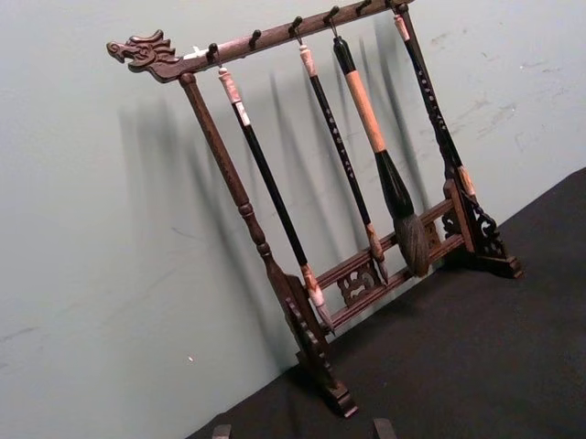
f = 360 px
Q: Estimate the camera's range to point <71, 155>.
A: Roughly 32.0 cm from the viewpoint.
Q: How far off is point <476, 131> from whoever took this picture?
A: Roughly 45.2 cm.
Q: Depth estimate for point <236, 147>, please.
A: Roughly 36.3 cm from the viewpoint.
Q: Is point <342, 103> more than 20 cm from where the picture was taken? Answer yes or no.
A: yes
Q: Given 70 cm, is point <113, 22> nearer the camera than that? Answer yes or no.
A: yes
